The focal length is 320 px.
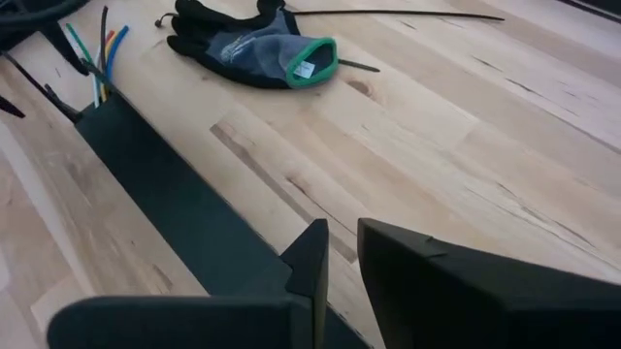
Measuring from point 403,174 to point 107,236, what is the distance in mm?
279

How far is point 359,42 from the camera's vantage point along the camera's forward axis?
0.343 m

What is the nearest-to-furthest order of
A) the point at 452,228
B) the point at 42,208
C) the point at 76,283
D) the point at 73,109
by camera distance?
the point at 452,228, the point at 76,283, the point at 42,208, the point at 73,109

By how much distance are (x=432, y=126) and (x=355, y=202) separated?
4.03 inches

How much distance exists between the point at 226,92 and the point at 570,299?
342 mm

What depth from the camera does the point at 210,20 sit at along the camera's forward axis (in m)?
0.356

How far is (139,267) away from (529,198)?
13.23 inches

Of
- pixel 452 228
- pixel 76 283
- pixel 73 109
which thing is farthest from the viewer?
pixel 73 109

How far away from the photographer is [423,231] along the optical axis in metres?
0.254

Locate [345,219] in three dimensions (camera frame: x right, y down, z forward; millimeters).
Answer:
(28, 37, 268)

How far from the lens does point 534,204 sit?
251mm

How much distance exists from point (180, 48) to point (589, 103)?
41.8cm

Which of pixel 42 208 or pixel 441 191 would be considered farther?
pixel 42 208

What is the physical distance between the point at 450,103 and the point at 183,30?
0.315 metres

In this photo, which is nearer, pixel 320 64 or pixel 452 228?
pixel 452 228

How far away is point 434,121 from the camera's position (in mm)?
292

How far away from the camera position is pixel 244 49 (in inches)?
12.83

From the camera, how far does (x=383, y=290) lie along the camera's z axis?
84 mm

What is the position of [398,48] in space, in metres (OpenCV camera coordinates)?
(0.091, -0.135, 0.332)

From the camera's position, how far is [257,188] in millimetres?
290

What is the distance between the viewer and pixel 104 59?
0.390 metres

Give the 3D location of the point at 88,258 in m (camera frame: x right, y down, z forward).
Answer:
(-0.206, 0.076, 0.286)

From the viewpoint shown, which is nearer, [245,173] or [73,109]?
[245,173]
